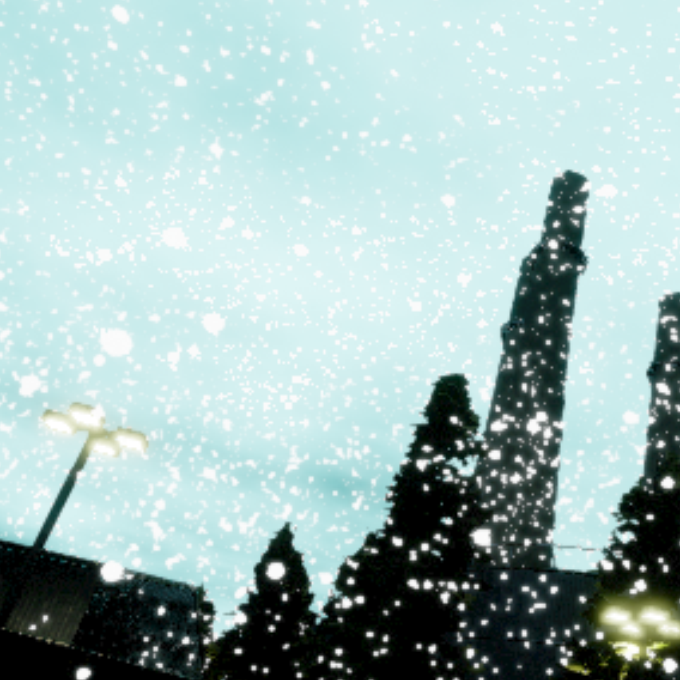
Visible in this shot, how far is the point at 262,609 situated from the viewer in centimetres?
2423

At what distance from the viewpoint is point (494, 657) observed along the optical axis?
30512mm

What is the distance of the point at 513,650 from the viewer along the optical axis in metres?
30.2

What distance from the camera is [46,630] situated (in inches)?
885

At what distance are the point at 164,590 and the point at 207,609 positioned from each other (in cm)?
1917

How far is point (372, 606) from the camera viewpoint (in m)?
30.9

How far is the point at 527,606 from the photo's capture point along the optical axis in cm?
3094

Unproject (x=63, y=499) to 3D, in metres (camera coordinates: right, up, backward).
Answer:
(-6.28, -3.92, -19.64)

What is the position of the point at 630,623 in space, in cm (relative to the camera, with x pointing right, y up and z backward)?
(954, -939, -2326)

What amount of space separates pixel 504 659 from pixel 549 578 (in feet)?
12.5

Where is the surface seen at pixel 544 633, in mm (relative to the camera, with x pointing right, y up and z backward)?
(8522, -12228, -29944)

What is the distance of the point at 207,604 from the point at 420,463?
141ft

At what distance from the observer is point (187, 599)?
34428 millimetres

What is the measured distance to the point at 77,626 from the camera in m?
22.5

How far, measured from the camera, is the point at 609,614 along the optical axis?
22.8m
